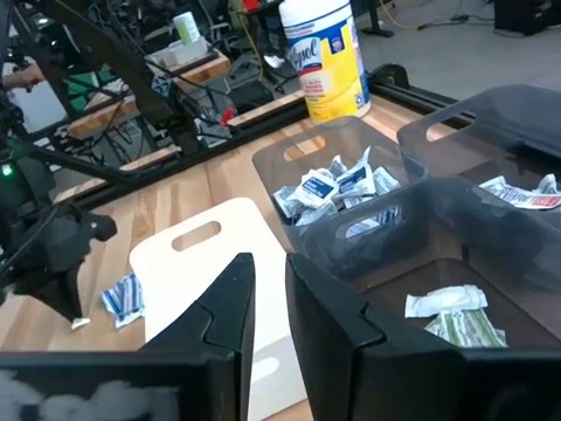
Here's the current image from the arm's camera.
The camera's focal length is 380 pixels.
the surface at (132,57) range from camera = 57.9 centimetres.
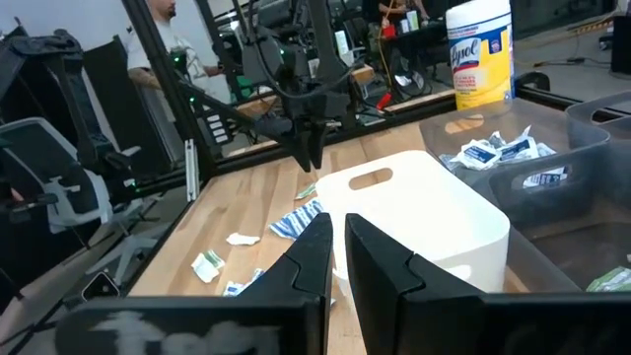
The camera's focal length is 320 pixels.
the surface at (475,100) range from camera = 62.4 centimetres.
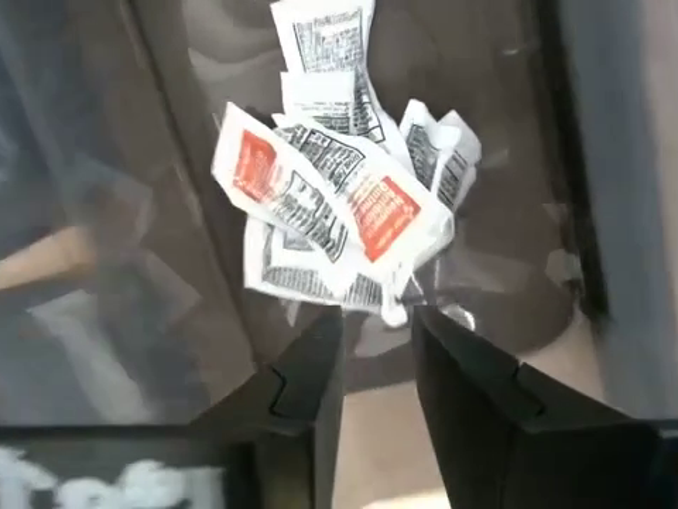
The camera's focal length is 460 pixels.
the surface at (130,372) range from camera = 18.0 centimetres.
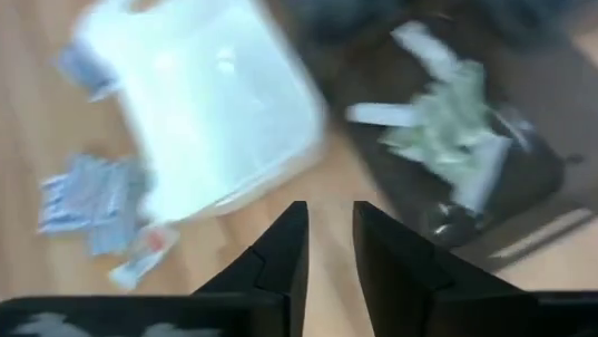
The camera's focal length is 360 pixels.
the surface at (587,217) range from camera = 21.0 centimetres.
